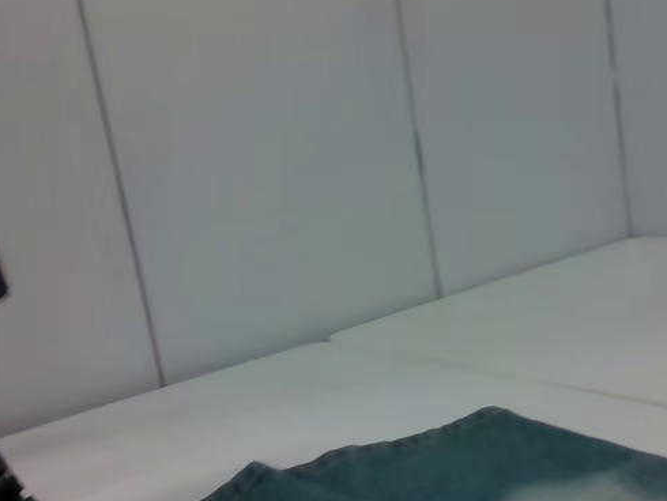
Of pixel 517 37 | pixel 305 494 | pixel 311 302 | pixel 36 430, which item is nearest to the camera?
pixel 305 494

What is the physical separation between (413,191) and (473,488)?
2.025ft

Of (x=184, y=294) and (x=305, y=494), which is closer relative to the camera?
(x=305, y=494)

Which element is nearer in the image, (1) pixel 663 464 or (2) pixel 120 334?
(1) pixel 663 464

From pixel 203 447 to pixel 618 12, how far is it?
90.9 cm

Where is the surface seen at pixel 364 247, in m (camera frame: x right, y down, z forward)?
(0.039, -0.004, 1.051)

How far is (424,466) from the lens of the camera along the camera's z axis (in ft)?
1.818

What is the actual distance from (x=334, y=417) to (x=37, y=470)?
0.257 m

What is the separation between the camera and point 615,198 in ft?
4.163

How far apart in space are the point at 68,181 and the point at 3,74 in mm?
120

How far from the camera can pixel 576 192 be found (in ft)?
4.024

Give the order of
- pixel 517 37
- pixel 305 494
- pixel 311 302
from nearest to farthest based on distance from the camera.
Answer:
pixel 305 494, pixel 311 302, pixel 517 37

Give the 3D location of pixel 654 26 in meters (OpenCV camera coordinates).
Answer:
(0.456, -0.318, 1.183)

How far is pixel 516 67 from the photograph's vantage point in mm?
1154

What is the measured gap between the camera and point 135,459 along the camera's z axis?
2.269 ft

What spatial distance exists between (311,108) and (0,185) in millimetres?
362

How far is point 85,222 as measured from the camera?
881 millimetres

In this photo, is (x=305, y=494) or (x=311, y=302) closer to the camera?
(x=305, y=494)

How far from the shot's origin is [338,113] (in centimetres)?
102.0

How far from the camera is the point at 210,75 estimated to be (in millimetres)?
937

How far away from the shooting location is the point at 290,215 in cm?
99.7

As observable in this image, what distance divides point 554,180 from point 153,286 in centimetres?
61.3

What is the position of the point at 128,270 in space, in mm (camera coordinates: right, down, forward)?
(-223, 22, 906)
